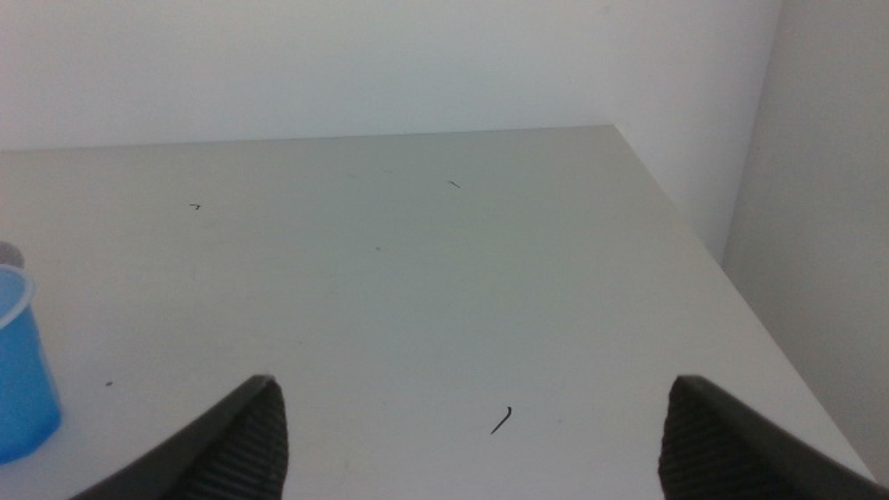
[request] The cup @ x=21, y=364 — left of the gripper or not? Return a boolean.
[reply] True
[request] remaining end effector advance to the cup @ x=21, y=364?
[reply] Roughly 5.9 inches.
